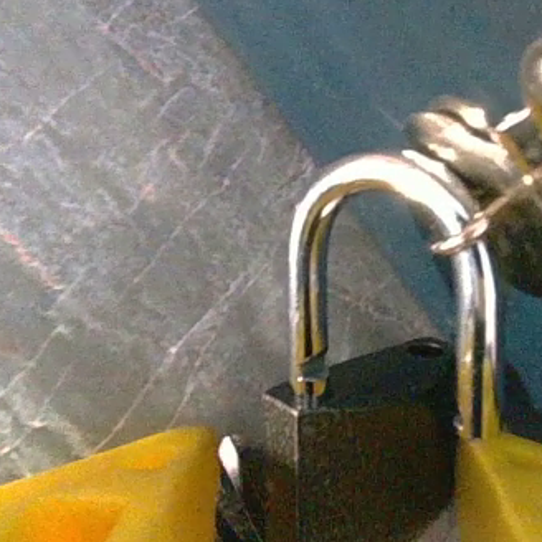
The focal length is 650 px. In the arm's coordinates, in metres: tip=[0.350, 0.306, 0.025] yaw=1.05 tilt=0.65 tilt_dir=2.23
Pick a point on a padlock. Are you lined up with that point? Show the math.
Padlock: at (364, 488)
Spot straight below the gripper: (338, 459)
Error right in the picture ≈ 0.001 m
Error up in the picture ≈ -0.002 m
Picture right, in the arm's axes = (cos(yaw), sin(yaw)) = (cos(1.05), sin(1.05)) = (0.498, 0.867)
Picture up, in the arm's axes = (-sin(yaw), cos(yaw)) = (-0.867, 0.498)
Move = error right × picture right + error up × picture up = 0.001 × (0.498, 0.867) + (-0.002) × (-0.867, 0.498) = (0.002, 0.000) m
Goal = tip + move = (0.350, 0.306) + (0.002, 0.000) = (0.352, 0.306) m
Length of the move = √(0.002² + 0.000²) = 0.002 m
Lined up (within 0.02 m)? 0.002 < 0.02, so yes
